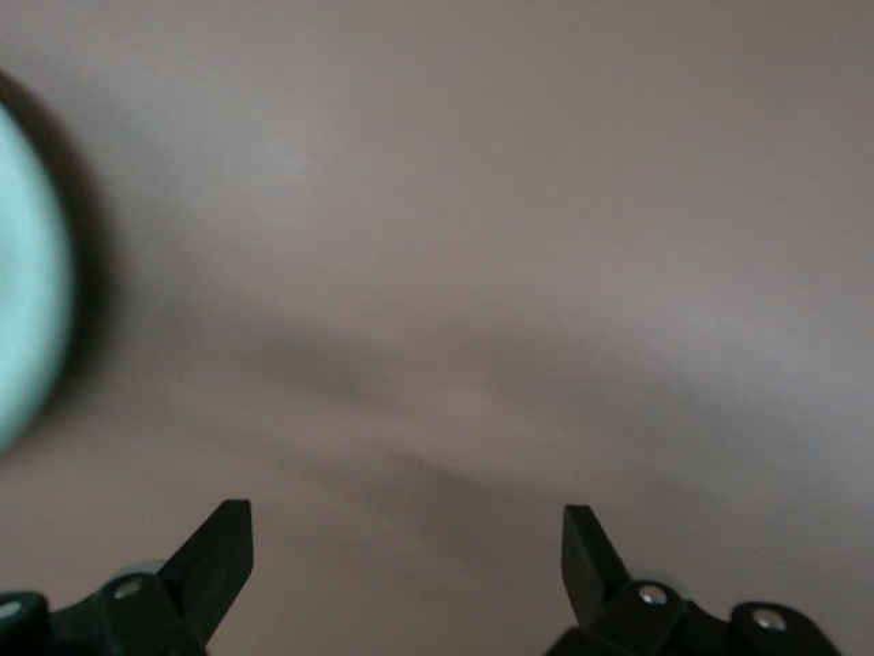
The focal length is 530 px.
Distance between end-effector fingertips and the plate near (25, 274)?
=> 19.8 cm.
